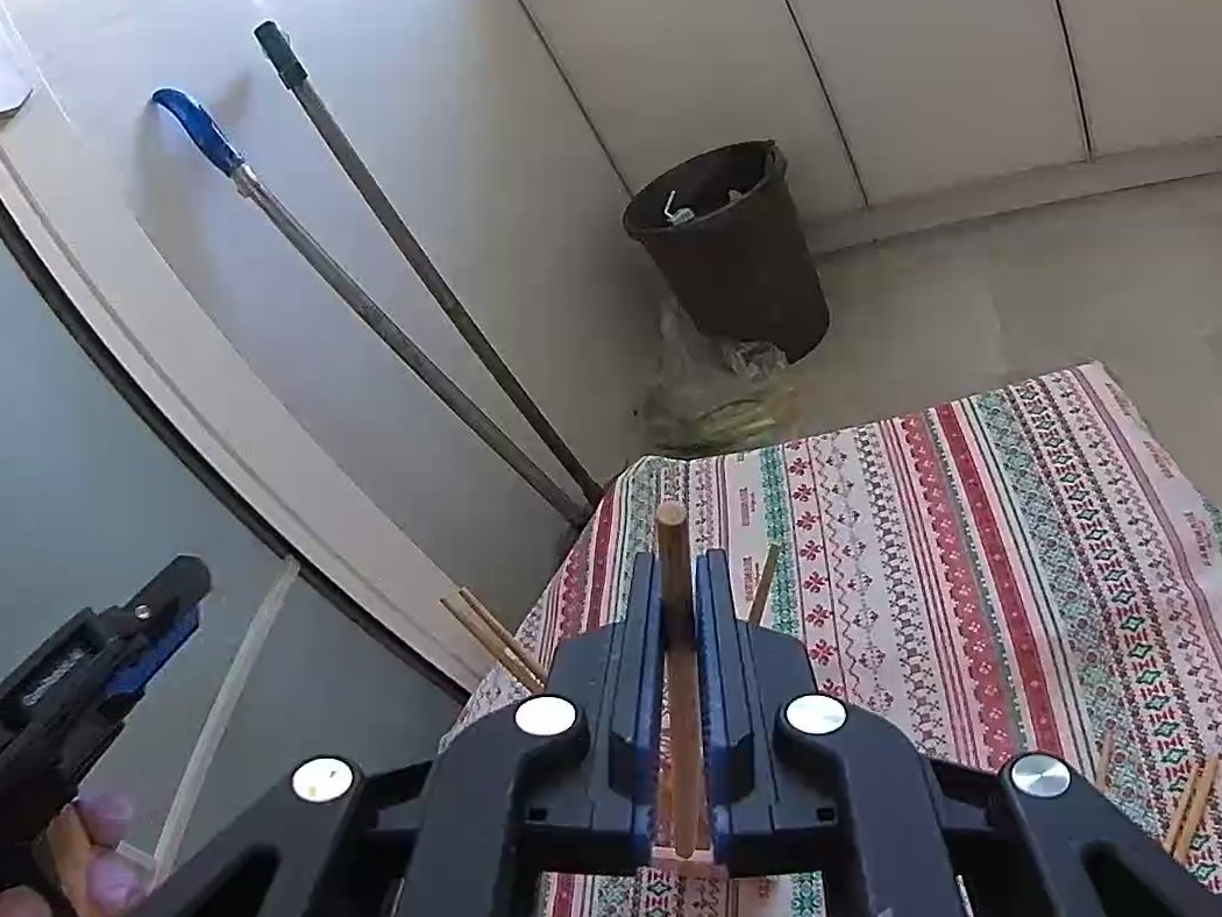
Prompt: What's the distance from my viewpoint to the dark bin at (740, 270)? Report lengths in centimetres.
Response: 100.4 cm, roughly.

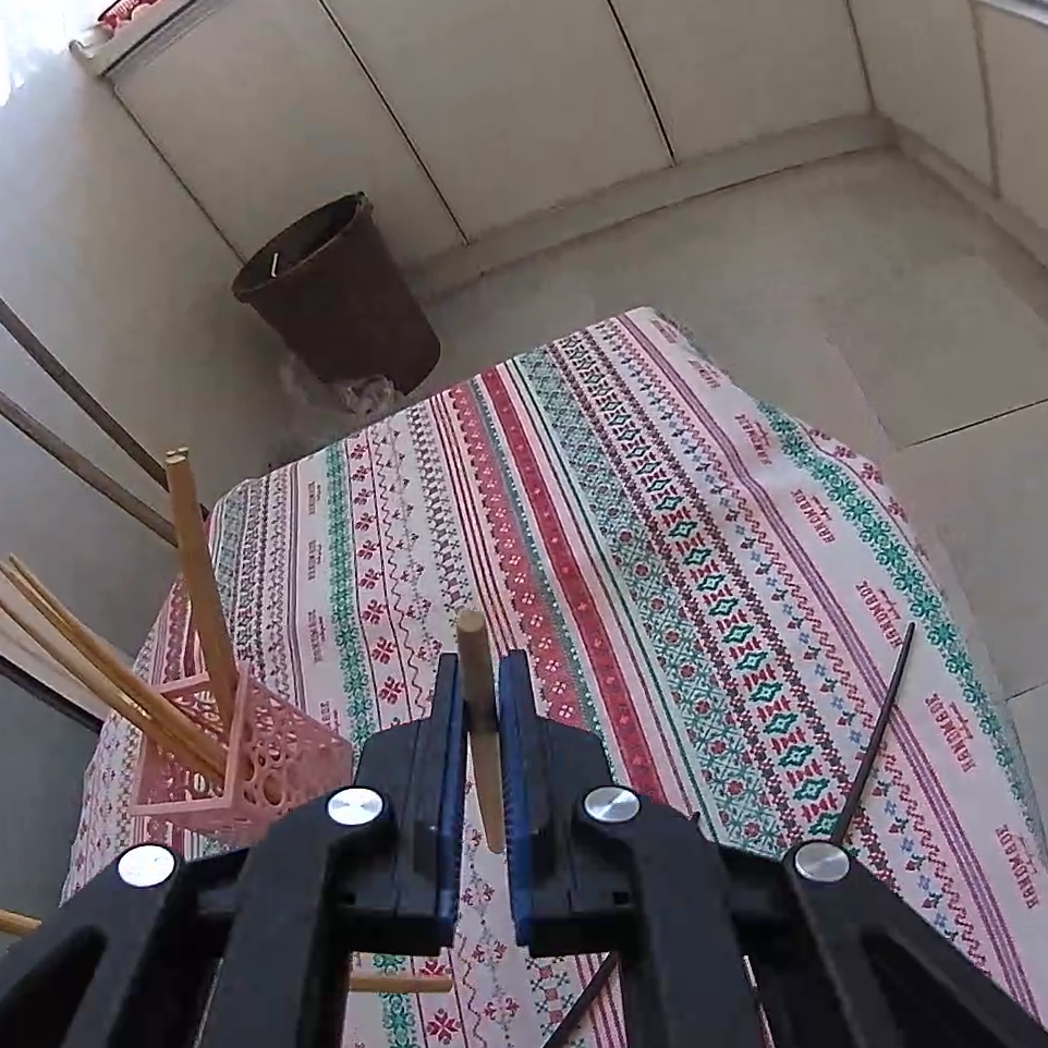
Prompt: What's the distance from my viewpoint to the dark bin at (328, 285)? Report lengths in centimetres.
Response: 92.7 cm, roughly.

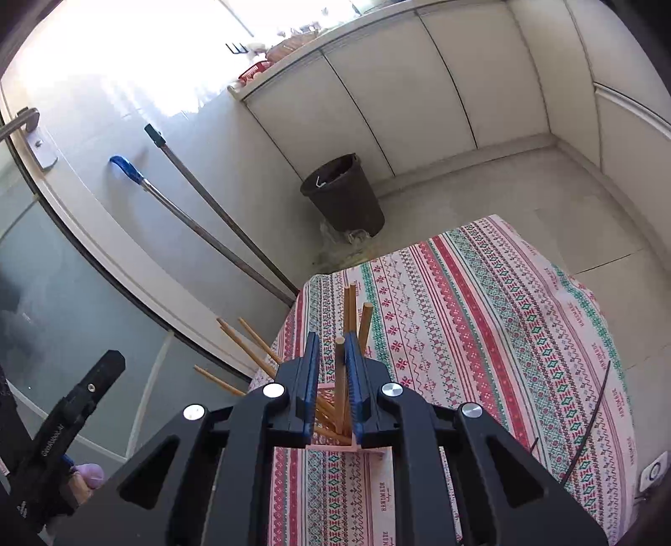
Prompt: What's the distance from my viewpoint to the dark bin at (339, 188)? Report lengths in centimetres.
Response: 86.3 cm, roughly.

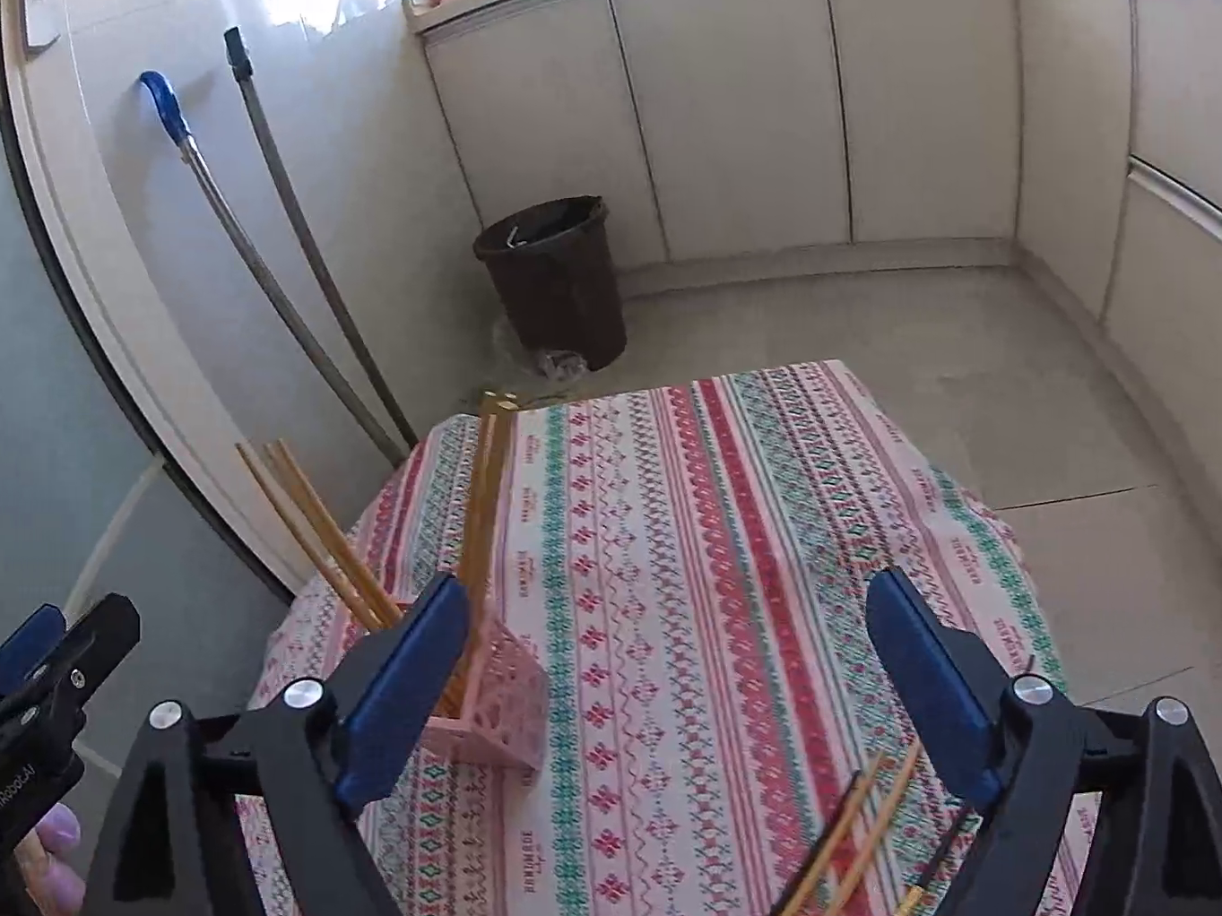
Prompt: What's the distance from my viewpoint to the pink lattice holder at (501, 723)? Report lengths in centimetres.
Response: 25.7 cm, roughly.

